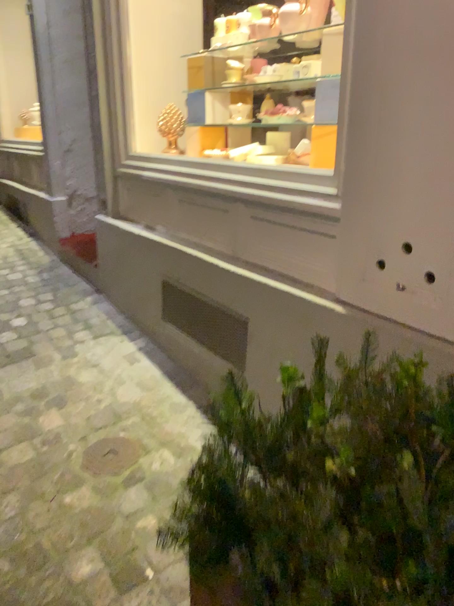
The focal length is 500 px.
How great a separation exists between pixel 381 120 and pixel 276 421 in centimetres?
78

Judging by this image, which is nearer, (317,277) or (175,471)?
(317,277)

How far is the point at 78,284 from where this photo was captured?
3.05m

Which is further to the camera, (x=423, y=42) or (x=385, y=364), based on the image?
(x=423, y=42)

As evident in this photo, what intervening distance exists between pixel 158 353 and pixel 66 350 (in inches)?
17.1

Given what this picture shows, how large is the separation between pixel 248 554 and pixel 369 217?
34.0 inches

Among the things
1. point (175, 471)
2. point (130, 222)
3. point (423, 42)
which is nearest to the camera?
point (423, 42)

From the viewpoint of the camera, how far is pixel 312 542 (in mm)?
680

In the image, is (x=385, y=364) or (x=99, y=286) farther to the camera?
(x=99, y=286)

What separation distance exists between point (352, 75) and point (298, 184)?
0.36 m

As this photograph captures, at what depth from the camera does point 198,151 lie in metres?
2.41

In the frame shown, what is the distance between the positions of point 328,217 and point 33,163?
3307 millimetres

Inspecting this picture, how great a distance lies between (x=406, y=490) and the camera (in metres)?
0.70

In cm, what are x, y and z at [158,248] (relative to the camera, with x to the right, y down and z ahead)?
(-30, -21, 221)

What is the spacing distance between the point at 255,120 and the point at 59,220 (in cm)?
174

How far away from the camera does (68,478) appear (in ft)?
5.43

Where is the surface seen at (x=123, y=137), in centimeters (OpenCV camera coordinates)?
(-52, -80, 253)

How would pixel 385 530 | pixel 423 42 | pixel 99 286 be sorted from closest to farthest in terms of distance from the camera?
pixel 385 530
pixel 423 42
pixel 99 286

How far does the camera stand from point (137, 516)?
1.51 m

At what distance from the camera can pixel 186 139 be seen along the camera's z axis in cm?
244

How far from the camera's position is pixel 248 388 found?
182cm

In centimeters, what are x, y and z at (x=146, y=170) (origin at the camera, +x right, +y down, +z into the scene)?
(-37, -58, 232)

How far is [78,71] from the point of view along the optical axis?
3.28 m
